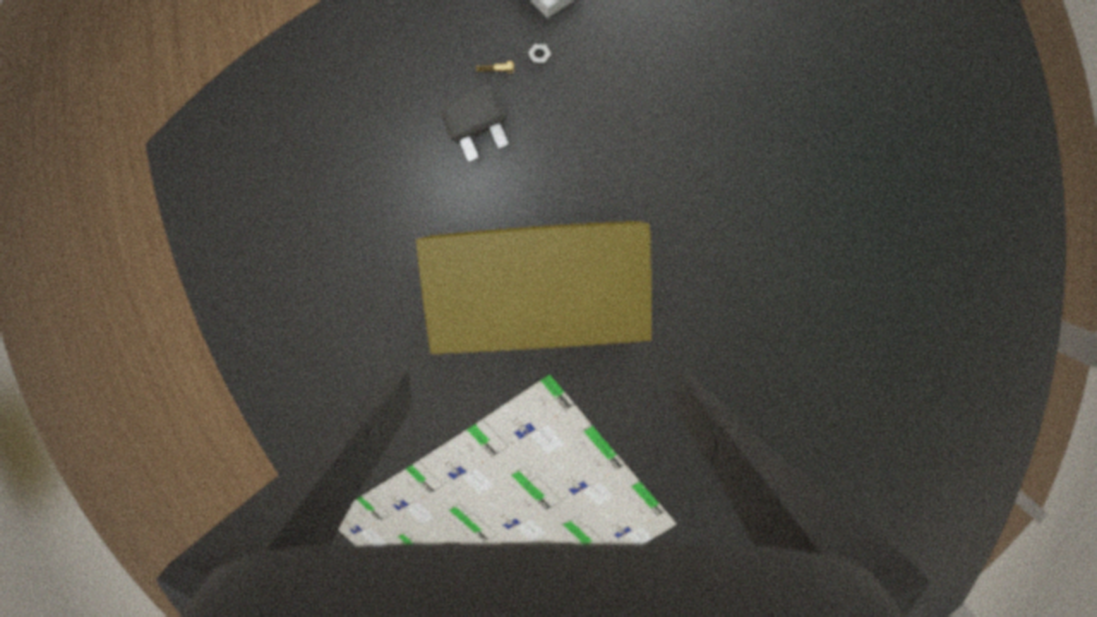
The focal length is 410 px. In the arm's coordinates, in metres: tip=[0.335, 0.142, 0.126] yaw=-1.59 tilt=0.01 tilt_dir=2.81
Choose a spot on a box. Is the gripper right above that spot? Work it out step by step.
Box: pixel (537, 287)
Going straight down, the gripper lands at: (544, 297)
Error right in the image ≈ -0.004 m
Error up in the image ≈ 0.007 m
Image right, in the arm's axes = (cos(yaw), sin(yaw)) = (cos(-1.59), sin(-1.59)) = (-0.019, -1.000)
Image up, in the arm's axes = (-sin(yaw), cos(yaw)) = (1.000, -0.019)
Move = error right · image right + error up · image up = -0.004 · (-0.019, -1.000) + 0.007 · (1.000, -0.019) = (0.007, 0.004) m
Goal = tip + move = (0.335, 0.142) + (0.007, 0.004) = (0.342, 0.146) m
Distance to move = √(0.007² + 0.004²) = 0.008 m
Lined up (within 0.02 m)? 0.008 < 0.02, so yes
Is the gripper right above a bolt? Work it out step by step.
Bolt: pixel (496, 67)
Going straight down, the gripper lands at: (544, 297)
Error right in the image ≈ -0.035 m
Error up in the image ≈ 0.156 m
Image right, in the arm's axes = (cos(yaw), sin(yaw)) = (cos(-1.59), sin(-1.59)) = (-0.019, -1.000)
Image up, in the arm's axes = (-sin(yaw), cos(yaw)) = (1.000, -0.019)
Move = error right · image right + error up · image up = -0.035 · (-0.019, -1.000) + 0.156 · (1.000, -0.019) = (0.157, 0.032) m
Goal = tip + move = (0.335, 0.142) + (0.157, 0.032) = (0.492, 0.174) m
Distance to move = √(0.157² + 0.032²) = 0.160 m
Lined up (within 0.02 m)? 0.160 ≥ 0.02, so no
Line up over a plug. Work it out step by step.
Plug: pixel (473, 119)
Going straight down, the gripper lands at: (544, 297)
Error right in the image ≈ -0.047 m
Error up in the image ≈ 0.115 m
Image right, in the arm's axes = (cos(yaw), sin(yaw)) = (cos(-1.59), sin(-1.59)) = (-0.019, -1.000)
Image up, in the arm's axes = (-sin(yaw), cos(yaw)) = (1.000, -0.019)
Move = error right · image right + error up · image up = -0.047 · (-0.019, -1.000) + 0.115 · (1.000, -0.019) = (0.116, 0.045) m
Goal = tip + move = (0.335, 0.142) + (0.116, 0.045) = (0.451, 0.187) m
Distance to move = √(0.116² + 0.045²) = 0.124 m
Lined up already (within 0.02 m)? 0.124 ≥ 0.02, so no
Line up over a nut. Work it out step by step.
Nut: pixel (539, 48)
Going straight down, the gripper lands at: (544, 297)
Error right in the image ≈ -0.005 m
Error up in the image ≈ 0.172 m
Image right, in the arm's axes = (cos(yaw), sin(yaw)) = (cos(-1.59), sin(-1.59)) = (-0.019, -1.000)
Image up, in the arm's axes = (-sin(yaw), cos(yaw)) = (1.000, -0.019)
Move = error right · image right + error up · image up = -0.005 · (-0.019, -1.000) + 0.172 · (1.000, -0.019) = (0.172, 0.002) m
Goal = tip + move = (0.335, 0.142) + (0.172, 0.002) = (0.507, 0.144) m
Distance to move = √(0.172² + 0.002²) = 0.172 m
Lined up already (within 0.02 m)? 0.172 ≥ 0.02, so no
